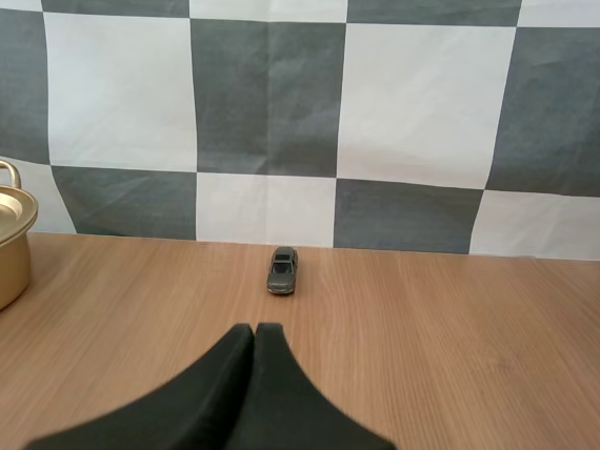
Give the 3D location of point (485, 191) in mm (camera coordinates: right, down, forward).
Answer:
(198, -35, 432)

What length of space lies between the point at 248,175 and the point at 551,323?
13.07 inches

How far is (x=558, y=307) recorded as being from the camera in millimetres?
383

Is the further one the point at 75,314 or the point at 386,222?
the point at 386,222

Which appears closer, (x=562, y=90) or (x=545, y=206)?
(x=562, y=90)

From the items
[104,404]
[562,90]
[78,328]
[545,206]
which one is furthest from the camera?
[545,206]

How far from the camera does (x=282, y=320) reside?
35.3 cm

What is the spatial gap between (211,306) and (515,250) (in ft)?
1.123

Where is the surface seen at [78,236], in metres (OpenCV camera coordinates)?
(-0.255, 0.013, 0.468)

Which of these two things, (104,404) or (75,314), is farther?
(75,314)

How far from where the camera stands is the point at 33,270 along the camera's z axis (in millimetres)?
402

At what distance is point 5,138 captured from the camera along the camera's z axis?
1.485 ft

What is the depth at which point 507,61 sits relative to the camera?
386 millimetres

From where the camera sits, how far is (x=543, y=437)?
260mm

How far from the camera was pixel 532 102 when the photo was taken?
0.393 meters

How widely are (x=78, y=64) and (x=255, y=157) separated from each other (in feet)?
0.680

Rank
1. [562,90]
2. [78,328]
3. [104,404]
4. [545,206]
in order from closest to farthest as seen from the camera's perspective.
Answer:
1. [104,404]
2. [78,328]
3. [562,90]
4. [545,206]

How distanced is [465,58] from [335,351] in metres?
0.300

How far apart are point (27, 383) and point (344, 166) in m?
0.338

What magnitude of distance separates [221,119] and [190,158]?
5.6 centimetres

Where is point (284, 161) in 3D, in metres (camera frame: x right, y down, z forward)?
(-0.017, -0.070, 0.451)

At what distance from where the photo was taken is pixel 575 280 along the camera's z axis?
0.424 metres

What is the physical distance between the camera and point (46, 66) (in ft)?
1.407
